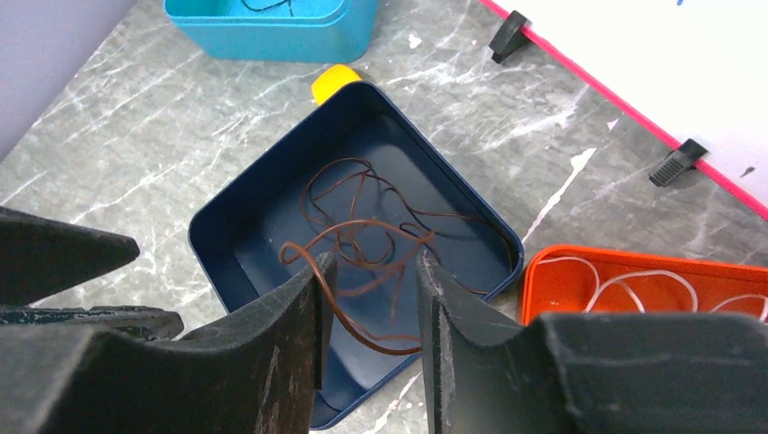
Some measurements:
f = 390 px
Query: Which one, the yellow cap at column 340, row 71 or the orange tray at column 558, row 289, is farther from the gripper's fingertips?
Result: the yellow cap
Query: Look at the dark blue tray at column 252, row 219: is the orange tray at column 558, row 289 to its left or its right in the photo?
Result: right
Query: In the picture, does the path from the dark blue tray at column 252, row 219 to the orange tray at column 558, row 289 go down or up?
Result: down
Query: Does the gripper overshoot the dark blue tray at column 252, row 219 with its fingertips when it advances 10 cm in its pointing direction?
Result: no
